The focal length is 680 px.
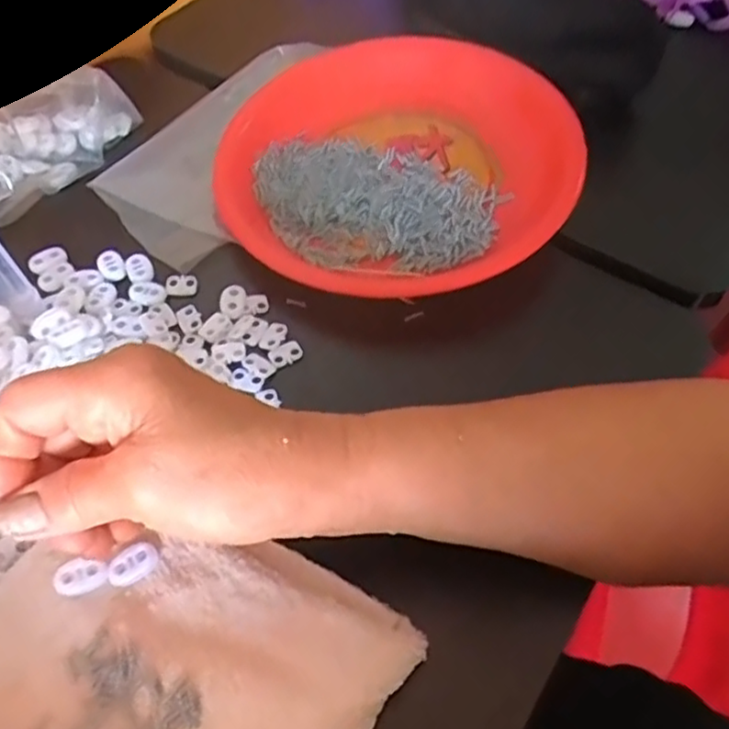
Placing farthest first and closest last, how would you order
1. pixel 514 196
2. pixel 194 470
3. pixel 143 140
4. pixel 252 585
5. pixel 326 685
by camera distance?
pixel 143 140
pixel 514 196
pixel 252 585
pixel 326 685
pixel 194 470

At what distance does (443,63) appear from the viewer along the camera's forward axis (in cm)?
46.7

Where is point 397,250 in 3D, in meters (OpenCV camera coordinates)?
(0.020, -0.069, 0.413)

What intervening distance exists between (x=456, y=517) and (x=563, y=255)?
0.229 m

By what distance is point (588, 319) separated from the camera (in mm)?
445

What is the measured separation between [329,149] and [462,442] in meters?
0.272

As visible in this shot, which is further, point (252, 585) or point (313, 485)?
point (252, 585)

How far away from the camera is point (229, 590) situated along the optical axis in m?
0.291

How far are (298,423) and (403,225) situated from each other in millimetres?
207

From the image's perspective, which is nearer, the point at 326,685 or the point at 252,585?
the point at 326,685

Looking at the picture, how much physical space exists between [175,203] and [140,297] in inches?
3.10

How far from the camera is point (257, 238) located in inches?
16.04

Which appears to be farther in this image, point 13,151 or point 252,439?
point 13,151

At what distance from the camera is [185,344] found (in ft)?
1.259

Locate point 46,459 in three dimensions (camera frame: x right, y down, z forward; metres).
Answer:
(-0.122, 0.036, 0.261)

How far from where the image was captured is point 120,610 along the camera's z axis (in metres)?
0.290

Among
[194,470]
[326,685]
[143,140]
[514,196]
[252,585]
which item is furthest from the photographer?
[143,140]

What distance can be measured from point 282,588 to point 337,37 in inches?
21.14

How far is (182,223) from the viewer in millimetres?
434

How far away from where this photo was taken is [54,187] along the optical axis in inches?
17.83

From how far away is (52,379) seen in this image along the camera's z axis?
0.234 metres

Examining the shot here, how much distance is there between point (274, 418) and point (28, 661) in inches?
5.91

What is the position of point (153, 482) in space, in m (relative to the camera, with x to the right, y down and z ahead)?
(-0.068, 0.038, 0.221)
